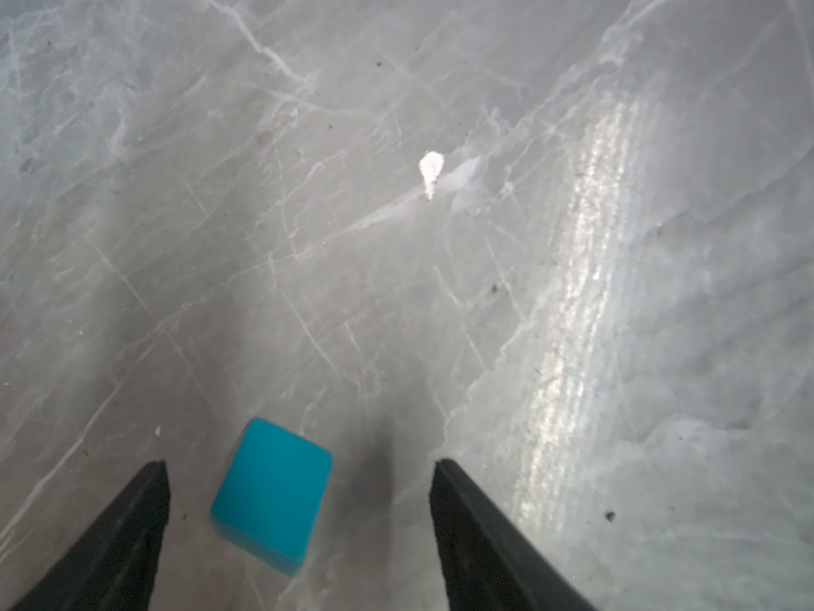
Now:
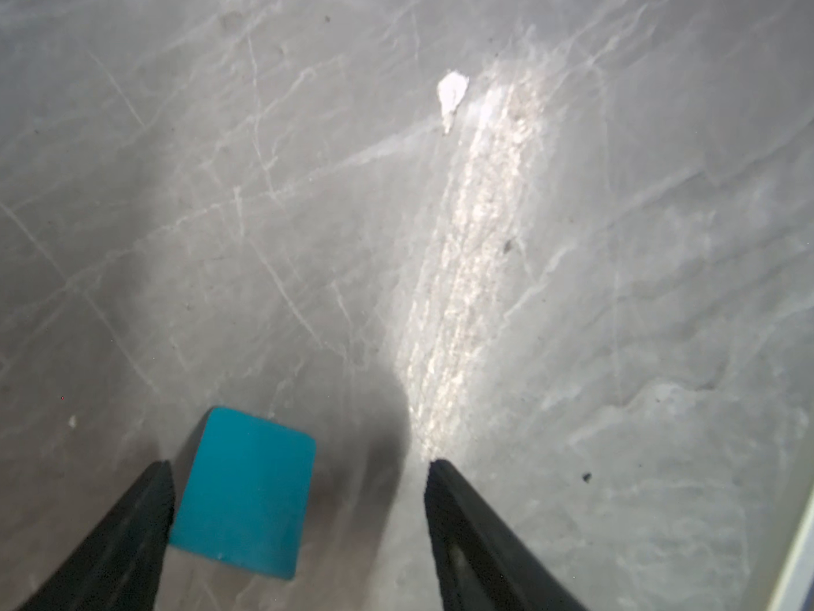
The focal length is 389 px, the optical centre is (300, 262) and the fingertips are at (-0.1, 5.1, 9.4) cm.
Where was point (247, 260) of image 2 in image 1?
[279, 306]
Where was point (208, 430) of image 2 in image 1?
[246, 438]
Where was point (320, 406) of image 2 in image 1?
[341, 428]
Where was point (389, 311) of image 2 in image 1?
[394, 346]
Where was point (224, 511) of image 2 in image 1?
[256, 504]
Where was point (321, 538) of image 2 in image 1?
[348, 549]
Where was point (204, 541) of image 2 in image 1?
[238, 533]
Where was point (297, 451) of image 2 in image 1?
[317, 463]
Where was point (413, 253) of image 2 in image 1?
[410, 296]
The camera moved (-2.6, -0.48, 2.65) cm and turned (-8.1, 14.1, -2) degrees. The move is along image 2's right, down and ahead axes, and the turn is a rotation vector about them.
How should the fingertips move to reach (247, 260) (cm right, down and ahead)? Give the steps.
Match in image 1: (279, 306)
Lens distortion: small
Corrected for the turn = (279, 306) rotated by (8.1, -14.1, 2) degrees = (179, 249)
Shift in x = 179 - 247 = -68 px
Pixels from centre = 179 - 300 = -121 px
Depth = (focal length * move right - pixels from centre * move ahead) / shift = (389 * (-2.6) - (-121) * 2.65) / (-68) = (-1011.4 - (-320.65)) / (-68) = -690.75 / (-68) = 10.2 cm
Right of the camera = (x - centre x) * depth / focal length = (247 - 300) * 10.2 / 389 = -1.4 cm
Down from the camera = (y - centre y) * depth / focal length = (260 - 262) * 10.2 / 389 = -0.1 cm
Offset = (right, down, depth) - fingertips = (-1.4, -0.1, 10.2) - (-0.1, 5.1, 9.4) = (-1.3, -5.2, 0.8) cm
Between the fingers? no
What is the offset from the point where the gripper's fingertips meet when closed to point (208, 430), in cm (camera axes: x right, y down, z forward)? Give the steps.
Match in image 1: (246, 438)
Lens distortion: small
Corrected for the turn = (246, 438) rotated by (8.1, -14.1, 2) degrees = (143, 381)
Shift in x = 143 - 208 = -65 px
Pixels from centre = 143 - 300 = -157 px
Depth = (focal length * move right - pixels from centre * move ahead) / shift = (389 * (-2.6) - (-157) * 2.65) / (-65) = (-1011.4 - (-416.05)) / (-65) = -595.35 / (-65) = 9.2 cm
Right of the camera ≈ -2.2 cm
Down from the camera ≈ 3.7 cm
Offset = (right, down, depth) - fingertips = (-2.2, 3.7, 9.2) - (-0.1, 5.1, 9.4) = (-2.1, -1.4, -0.2) cm
Between the fingers? maybe
